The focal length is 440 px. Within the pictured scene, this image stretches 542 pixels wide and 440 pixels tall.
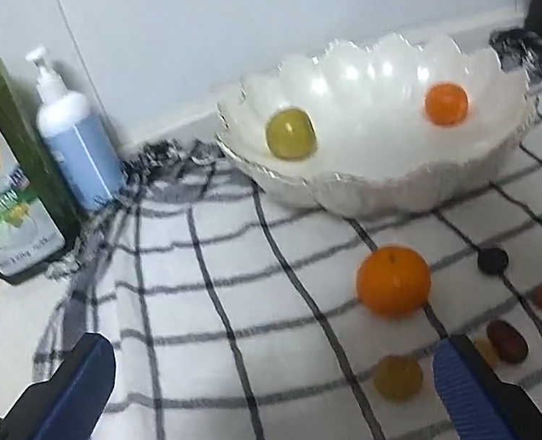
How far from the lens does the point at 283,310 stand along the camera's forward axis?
29.6 cm

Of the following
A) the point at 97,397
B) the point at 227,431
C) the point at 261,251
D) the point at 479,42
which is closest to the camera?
the point at 97,397

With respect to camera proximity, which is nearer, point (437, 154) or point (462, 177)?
point (462, 177)

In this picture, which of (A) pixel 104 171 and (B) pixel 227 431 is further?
(A) pixel 104 171

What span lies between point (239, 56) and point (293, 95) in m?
0.077

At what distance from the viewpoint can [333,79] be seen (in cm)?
47.6

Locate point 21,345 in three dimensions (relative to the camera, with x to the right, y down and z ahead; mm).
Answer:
(-217, 109, 328)

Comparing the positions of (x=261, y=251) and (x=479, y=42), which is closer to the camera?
(x=261, y=251)

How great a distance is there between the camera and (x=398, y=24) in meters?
0.506

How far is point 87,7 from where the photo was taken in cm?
38.5

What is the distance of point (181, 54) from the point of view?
0.449 metres

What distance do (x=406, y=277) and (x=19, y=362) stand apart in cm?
30.9

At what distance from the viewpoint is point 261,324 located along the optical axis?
29.0 centimetres

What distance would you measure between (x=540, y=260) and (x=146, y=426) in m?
0.282

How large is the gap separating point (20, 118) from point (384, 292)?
1.076ft

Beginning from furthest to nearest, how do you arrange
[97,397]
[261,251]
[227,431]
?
[261,251] → [227,431] → [97,397]

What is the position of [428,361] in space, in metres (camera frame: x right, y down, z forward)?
(0.091, 0.082, 0.236)

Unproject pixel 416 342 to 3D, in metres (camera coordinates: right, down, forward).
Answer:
(0.088, 0.074, 0.248)

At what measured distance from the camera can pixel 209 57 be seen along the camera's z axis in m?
0.460

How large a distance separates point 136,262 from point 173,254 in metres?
0.035

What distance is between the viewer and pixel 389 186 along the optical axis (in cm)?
27.6

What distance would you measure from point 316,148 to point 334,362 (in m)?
0.228

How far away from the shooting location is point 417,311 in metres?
0.265
